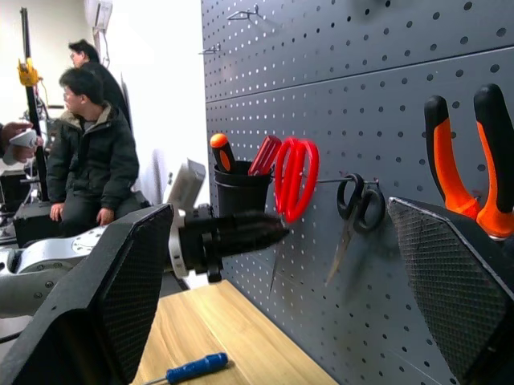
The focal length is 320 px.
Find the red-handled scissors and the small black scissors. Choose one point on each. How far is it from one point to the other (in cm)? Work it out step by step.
Red-handled scissors: at (290, 206), depth: about 29.0 cm
Small black scissors: at (352, 212), depth: about 32.8 cm
Difference across the image: about 6.9 cm
Depth difference = 32.8 - 29.0 = 3.8 cm
Straight-line distance = sqrt(difference across the image^2 + depth difference^2) = sqrt(6.9^2 + 3.8^2) = 7.9 cm
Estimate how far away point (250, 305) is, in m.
0.622
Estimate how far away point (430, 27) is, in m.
0.258
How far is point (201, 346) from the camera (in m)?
0.507
